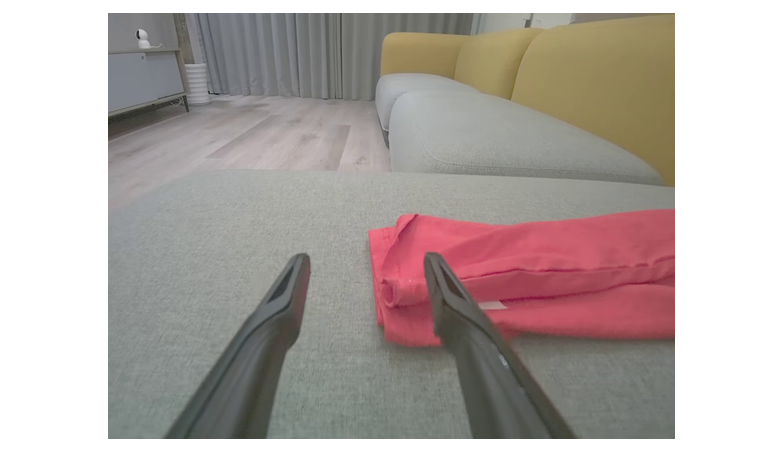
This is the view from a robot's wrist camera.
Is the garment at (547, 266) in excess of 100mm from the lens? yes
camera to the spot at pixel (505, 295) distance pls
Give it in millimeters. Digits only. 194
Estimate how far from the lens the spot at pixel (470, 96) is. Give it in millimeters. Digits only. 1262
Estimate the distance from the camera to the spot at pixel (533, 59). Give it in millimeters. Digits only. 1379
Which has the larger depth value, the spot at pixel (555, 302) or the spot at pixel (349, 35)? spot at pixel (349, 35)
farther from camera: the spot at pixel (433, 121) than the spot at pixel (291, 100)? no
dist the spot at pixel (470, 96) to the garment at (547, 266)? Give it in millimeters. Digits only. 1226
